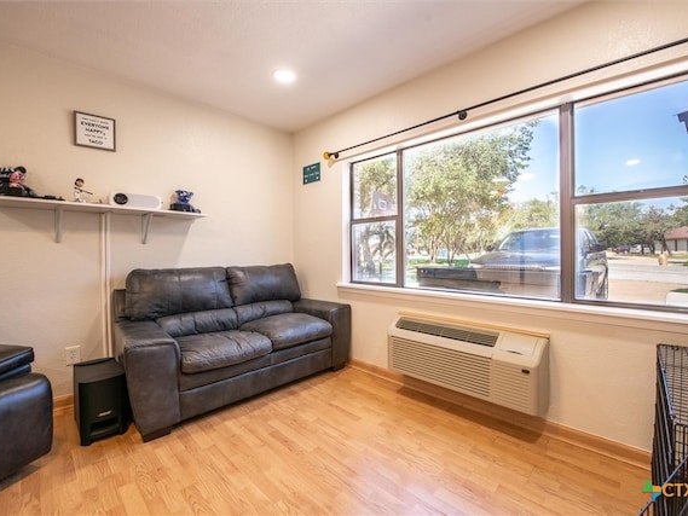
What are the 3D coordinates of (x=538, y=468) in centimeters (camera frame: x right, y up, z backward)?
(104, -112, -160)

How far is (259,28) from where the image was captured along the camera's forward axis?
6.53ft

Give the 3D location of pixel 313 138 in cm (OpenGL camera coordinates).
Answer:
(-33, 136, -351)

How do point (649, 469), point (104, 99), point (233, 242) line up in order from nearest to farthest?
1. point (649, 469)
2. point (104, 99)
3. point (233, 242)

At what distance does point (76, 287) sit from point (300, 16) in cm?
250

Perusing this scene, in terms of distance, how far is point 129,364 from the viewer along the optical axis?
184 centimetres

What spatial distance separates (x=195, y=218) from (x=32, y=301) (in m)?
1.27

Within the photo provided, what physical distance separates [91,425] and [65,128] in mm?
2100

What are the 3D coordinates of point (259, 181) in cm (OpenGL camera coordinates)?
(-94, 86, -350)

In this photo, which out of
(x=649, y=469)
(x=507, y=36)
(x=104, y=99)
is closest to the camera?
(x=649, y=469)

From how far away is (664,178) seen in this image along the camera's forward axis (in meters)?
1.58

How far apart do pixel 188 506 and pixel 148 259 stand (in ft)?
6.55

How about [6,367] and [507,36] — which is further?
[507,36]

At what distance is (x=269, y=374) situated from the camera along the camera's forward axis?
7.99 feet

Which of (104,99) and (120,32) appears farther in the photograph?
(104,99)

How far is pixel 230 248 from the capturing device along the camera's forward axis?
3.29m

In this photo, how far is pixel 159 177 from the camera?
2.80 meters

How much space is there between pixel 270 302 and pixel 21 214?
6.26ft

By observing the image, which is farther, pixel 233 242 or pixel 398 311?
pixel 233 242

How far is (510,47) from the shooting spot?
6.58 ft

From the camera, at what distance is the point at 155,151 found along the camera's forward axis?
278 cm

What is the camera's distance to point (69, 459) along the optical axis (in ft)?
5.79

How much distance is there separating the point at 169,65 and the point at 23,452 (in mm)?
2586
